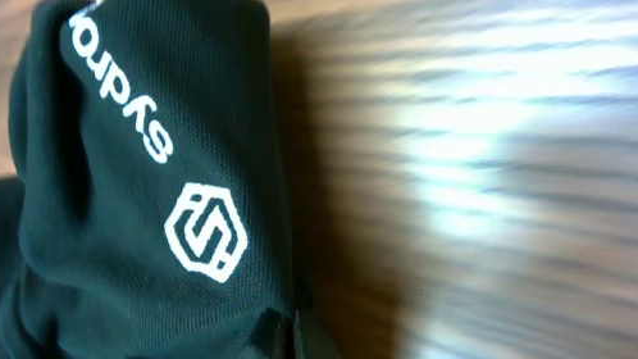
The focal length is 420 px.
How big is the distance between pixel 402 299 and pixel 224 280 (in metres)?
0.07

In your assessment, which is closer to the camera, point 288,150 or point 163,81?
point 163,81

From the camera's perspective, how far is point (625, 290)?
0.13 metres

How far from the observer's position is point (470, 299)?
0.14 meters

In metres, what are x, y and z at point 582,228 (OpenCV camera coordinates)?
(0.079, 0.015, 0.131)

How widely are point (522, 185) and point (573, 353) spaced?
5.3cm

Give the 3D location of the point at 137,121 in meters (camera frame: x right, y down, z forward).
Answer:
(-0.060, -0.019, 0.133)

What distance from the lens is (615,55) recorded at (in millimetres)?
125

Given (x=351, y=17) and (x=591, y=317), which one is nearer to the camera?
(x=591, y=317)

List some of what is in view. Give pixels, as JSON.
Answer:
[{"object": "cloth", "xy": [139, 141]}]

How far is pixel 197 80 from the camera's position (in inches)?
5.03

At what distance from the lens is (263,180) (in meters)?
0.13

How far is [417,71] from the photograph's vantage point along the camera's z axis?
15.0 centimetres

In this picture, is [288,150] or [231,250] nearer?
[231,250]

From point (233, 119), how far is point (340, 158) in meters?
0.05

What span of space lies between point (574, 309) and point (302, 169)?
10.3 cm

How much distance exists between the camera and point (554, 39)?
0.13m

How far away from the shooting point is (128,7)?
0.13m
